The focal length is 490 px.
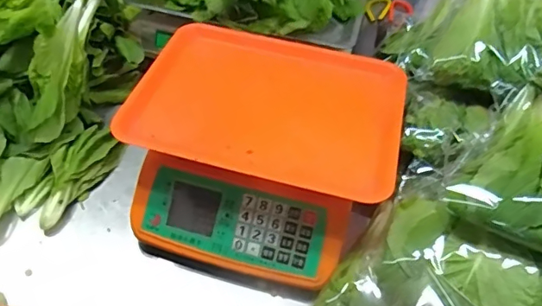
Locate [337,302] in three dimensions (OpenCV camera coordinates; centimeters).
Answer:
(6.5, 14.6, 48.5)

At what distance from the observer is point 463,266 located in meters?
0.43

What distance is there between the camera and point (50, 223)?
0.57 metres

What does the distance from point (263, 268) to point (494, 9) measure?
40.9 cm

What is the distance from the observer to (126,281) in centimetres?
59.2

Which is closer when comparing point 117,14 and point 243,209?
point 243,209

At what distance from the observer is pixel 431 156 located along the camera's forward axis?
1.812 feet

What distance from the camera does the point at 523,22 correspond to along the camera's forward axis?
0.58 m

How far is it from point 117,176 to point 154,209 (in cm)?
12.1

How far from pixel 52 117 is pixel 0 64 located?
0.09 metres

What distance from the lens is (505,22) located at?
0.58 m

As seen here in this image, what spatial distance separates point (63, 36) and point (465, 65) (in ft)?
1.65

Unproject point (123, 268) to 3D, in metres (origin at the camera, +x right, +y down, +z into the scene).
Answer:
(-0.178, 0.140, 0.590)

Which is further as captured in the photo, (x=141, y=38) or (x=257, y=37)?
(x=141, y=38)

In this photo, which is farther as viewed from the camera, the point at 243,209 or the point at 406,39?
the point at 406,39

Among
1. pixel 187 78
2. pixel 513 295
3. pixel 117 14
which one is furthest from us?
pixel 117 14

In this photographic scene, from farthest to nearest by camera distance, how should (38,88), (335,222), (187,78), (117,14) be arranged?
(117,14), (38,88), (187,78), (335,222)

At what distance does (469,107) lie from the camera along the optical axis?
1.940 feet

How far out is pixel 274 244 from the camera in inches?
20.55

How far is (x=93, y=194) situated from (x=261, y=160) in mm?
236

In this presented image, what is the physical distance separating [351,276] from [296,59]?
0.915 ft

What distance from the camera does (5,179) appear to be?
59.9 centimetres

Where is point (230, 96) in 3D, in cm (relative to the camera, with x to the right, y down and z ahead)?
(-4.7, -6.5, 56.2)
